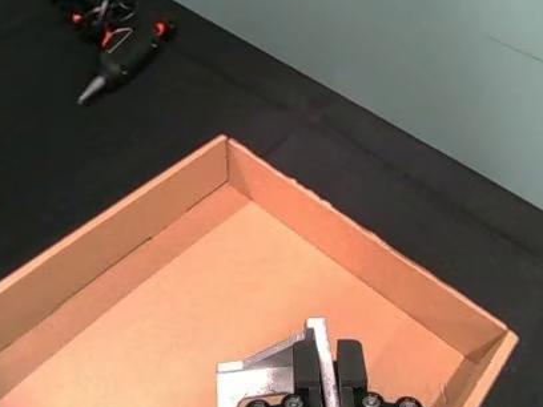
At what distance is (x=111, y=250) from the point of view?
0.301 meters

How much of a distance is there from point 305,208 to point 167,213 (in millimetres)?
85

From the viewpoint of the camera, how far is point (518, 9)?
1.809 ft

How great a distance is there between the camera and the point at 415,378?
0.277 meters

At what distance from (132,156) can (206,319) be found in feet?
0.458

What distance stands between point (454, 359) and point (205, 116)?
24.2cm

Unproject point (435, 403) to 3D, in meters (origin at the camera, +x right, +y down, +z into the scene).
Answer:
(0.083, 0.101, 0.269)

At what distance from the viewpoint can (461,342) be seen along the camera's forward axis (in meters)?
0.284

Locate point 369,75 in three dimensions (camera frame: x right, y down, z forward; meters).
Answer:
(0.144, -0.189, 0.756)

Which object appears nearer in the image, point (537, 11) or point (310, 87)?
point (310, 87)

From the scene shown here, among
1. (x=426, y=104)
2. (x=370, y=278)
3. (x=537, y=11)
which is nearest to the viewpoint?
(x=370, y=278)

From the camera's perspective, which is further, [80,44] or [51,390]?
[80,44]

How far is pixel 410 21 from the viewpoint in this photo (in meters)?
0.654

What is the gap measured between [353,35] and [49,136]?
48.9 cm

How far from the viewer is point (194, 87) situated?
42.3cm

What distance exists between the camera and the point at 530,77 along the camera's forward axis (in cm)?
58.8

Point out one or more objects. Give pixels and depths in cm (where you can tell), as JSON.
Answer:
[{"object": "box", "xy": [76, 277], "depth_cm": 29.0}, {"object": "angle iron", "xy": [262, 385]}]

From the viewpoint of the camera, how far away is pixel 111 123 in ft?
1.282
